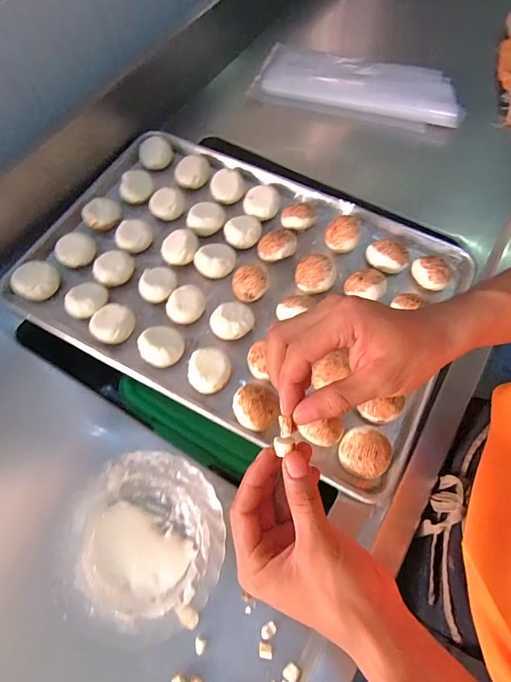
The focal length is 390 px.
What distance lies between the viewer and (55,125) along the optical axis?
66.8 cm

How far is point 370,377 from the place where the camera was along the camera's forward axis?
24.5 centimetres

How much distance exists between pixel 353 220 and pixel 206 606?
1.760 ft

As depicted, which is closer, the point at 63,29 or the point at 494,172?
the point at 63,29

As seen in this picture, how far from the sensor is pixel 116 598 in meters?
0.42

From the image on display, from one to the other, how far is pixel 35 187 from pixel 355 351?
2.101 feet

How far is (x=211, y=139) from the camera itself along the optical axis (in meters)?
0.76

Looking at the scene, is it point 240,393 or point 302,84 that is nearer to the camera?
point 240,393

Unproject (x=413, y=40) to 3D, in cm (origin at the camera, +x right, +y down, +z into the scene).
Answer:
(57.9, -110.2, 146.0)

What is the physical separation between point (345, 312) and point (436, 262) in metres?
0.41

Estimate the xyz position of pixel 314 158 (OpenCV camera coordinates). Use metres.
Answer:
(0.125, -0.382, 0.832)

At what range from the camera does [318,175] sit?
856mm

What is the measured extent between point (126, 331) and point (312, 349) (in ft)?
1.18

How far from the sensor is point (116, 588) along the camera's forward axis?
43.1 cm

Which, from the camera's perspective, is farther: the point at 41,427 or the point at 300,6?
the point at 300,6

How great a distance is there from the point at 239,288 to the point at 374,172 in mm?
478

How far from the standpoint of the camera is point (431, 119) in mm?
761

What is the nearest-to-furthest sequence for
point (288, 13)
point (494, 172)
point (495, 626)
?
1. point (495, 626)
2. point (494, 172)
3. point (288, 13)

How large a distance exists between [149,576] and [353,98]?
0.88 meters

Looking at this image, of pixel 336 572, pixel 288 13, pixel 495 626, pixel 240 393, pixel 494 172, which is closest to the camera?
pixel 336 572

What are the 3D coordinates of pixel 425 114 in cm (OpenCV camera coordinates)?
(32.5, -43.3, 75.9)

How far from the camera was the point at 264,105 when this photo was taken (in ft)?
2.61

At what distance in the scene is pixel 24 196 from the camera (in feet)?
2.14
